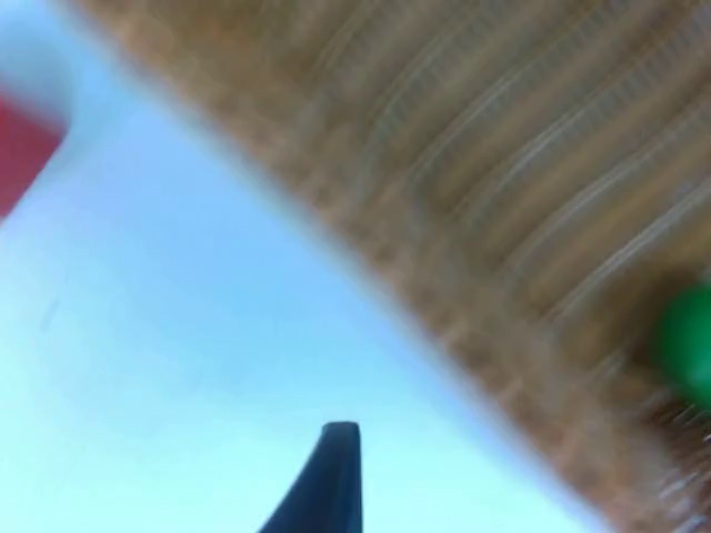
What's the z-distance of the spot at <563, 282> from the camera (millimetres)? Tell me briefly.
In camera coordinates, the spot at <563, 282> has a depth of 244mm.

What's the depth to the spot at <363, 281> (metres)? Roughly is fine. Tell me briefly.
The camera sees the spot at <363, 281> at a depth of 0.26m.

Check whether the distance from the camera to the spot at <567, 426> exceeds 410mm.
no

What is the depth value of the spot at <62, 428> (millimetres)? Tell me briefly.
The range from the camera to the spot at <62, 428> is 265mm.

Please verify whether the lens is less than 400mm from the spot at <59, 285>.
yes

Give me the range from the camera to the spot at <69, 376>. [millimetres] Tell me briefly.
From where the picture was taken, the spot at <69, 376> is about 263mm away.

